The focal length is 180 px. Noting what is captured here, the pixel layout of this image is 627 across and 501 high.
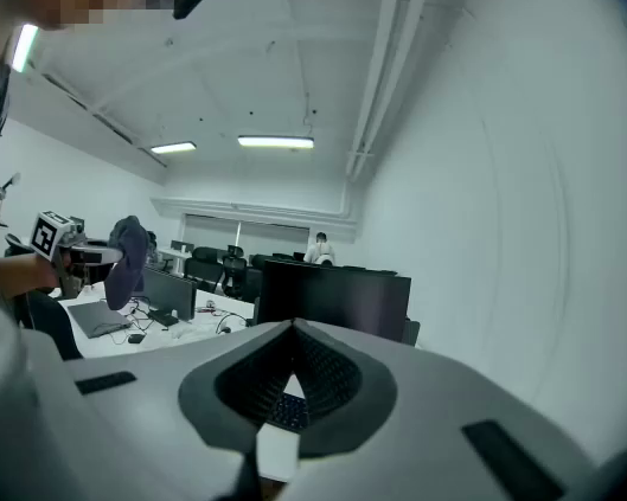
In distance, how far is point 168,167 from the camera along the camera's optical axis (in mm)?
3493

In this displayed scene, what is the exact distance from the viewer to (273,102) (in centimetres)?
204.2

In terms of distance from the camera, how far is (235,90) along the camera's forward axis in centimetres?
178.7

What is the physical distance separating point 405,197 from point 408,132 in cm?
75.2

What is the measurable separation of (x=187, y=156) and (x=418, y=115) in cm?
468.3

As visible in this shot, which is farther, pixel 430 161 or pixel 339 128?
pixel 339 128

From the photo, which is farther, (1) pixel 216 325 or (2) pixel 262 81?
(2) pixel 262 81

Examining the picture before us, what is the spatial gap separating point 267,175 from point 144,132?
3.023 m

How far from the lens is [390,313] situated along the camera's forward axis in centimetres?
68.9

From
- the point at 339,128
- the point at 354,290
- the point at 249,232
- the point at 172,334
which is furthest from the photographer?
the point at 249,232

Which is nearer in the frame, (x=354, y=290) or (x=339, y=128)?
(x=354, y=290)

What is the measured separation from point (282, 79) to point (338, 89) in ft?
2.402

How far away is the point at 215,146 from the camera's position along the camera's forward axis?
3.056 m

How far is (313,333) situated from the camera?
0.306 feet

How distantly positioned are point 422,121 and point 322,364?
1968 millimetres

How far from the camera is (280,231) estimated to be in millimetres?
3898

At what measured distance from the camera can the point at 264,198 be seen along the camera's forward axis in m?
3.416

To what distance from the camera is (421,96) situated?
121.9 centimetres

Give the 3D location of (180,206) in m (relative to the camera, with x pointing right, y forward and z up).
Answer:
(-3.090, 3.446, 0.976)

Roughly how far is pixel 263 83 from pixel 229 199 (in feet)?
7.750

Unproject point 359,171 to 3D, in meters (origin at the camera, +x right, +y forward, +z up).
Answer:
(0.832, 2.926, 1.376)

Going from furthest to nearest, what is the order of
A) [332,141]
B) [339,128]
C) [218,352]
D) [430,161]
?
[332,141] > [339,128] > [430,161] > [218,352]

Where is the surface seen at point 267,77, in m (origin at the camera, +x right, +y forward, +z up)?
(-0.543, 1.613, 2.174)
